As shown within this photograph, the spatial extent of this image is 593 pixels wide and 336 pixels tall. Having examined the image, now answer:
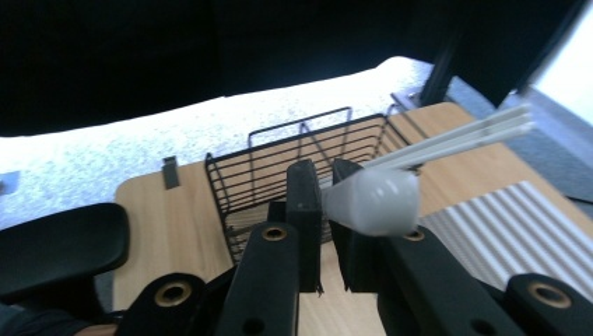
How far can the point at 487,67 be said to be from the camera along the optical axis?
4.032 ft

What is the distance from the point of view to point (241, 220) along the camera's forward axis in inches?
15.34

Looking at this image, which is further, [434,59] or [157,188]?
[434,59]

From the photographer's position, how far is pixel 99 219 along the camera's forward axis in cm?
36.6

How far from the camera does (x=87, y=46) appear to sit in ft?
2.97

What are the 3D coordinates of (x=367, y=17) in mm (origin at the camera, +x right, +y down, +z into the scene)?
(282, -594, 1200)

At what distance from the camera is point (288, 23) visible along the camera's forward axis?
3.602ft

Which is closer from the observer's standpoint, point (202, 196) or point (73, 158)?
point (202, 196)

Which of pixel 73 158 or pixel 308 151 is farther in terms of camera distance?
pixel 73 158

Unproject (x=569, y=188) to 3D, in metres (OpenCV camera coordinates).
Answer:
(1.113, 0.085, 1.226)

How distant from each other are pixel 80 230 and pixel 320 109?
1.27 metres

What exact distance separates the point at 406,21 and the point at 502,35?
36.5 cm

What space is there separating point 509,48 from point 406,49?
0.41 meters

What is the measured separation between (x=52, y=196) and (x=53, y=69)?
0.51m

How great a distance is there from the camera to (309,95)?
1.58m

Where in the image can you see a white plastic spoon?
(374, 200)

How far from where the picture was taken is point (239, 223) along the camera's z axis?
1.268ft

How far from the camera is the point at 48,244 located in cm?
34.3
